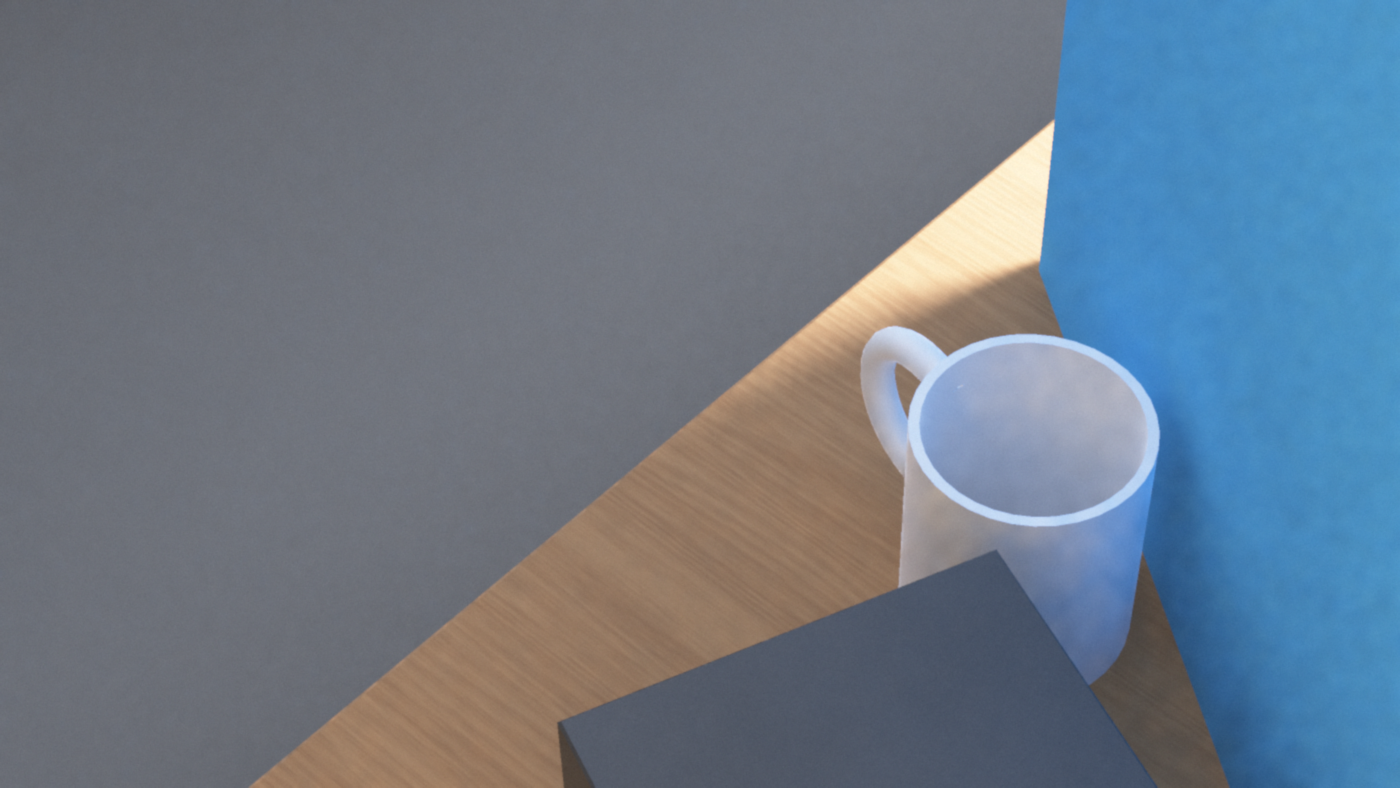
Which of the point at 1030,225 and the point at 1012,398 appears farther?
the point at 1030,225

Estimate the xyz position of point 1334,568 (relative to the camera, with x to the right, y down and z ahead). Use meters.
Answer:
(0.146, 0.040, 0.647)

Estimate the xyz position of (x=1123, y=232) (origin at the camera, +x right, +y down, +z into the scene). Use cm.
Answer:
(11.8, -4.5, 78.4)

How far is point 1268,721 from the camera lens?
0.718 m

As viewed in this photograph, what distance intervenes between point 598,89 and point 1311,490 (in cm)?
124.6

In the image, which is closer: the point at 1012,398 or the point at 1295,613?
the point at 1295,613

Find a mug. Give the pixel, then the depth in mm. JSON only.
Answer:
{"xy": [1023, 460], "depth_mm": 802}

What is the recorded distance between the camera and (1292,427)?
0.662 m

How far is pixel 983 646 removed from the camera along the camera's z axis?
686mm

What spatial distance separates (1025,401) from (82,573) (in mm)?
943

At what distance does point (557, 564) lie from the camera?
0.818m

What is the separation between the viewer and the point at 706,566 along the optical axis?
2.680ft

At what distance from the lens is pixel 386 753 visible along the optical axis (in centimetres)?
77.7

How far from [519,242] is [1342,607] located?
3.823ft

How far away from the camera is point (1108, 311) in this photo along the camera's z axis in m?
0.813

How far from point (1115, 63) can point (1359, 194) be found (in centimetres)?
18.0

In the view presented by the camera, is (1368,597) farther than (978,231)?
No

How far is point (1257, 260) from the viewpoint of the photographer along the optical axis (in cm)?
66.8
